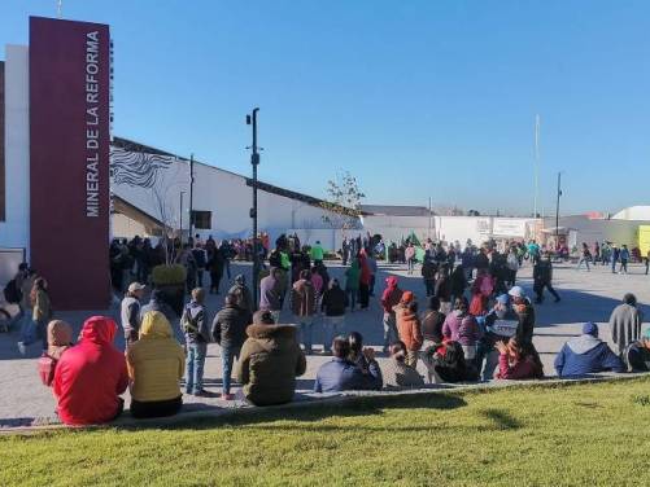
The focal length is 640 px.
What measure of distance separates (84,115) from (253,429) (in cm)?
1254

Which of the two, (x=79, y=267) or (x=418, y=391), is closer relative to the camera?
(x=418, y=391)

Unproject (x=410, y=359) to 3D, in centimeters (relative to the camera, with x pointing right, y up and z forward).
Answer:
(107, -145, 802)

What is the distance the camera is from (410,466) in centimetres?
467

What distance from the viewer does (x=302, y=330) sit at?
11.1 m

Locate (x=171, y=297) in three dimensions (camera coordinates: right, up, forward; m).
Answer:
(-2.47, -0.87, 10.41)

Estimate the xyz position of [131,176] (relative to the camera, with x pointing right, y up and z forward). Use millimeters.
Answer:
(-13579, 4692, 45417)

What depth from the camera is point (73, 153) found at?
15863mm

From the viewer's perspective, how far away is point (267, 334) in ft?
20.5

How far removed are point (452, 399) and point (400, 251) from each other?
3198 cm

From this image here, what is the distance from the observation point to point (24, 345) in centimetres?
1025

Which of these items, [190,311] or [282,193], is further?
[282,193]

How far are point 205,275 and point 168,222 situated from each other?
1969 cm

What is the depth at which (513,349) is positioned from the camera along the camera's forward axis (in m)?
7.72

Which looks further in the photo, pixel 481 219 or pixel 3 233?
pixel 481 219

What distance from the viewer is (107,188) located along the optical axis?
52.8ft

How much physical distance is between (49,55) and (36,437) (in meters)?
12.8

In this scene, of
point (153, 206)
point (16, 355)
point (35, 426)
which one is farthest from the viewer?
point (153, 206)

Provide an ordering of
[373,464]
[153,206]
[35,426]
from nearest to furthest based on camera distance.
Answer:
[373,464], [35,426], [153,206]

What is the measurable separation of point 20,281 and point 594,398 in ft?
34.0

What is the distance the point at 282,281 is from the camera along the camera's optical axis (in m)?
11.1

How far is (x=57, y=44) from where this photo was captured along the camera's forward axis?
15.7 meters

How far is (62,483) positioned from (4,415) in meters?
3.11
